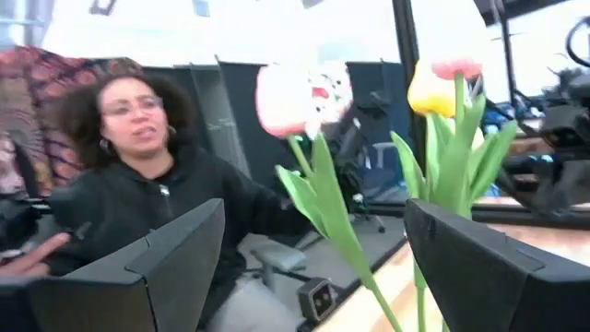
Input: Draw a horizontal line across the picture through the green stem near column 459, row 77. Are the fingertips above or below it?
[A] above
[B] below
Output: B
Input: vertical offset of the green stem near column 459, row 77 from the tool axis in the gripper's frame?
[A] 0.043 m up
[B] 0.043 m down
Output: A
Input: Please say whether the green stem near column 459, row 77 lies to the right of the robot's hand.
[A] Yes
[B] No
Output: A
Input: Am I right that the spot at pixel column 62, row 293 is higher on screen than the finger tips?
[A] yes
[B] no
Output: B
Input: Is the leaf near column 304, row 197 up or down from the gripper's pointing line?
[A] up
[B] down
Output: B
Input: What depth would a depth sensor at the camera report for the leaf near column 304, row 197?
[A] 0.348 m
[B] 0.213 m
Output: B
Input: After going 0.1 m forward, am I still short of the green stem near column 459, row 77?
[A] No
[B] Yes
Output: A
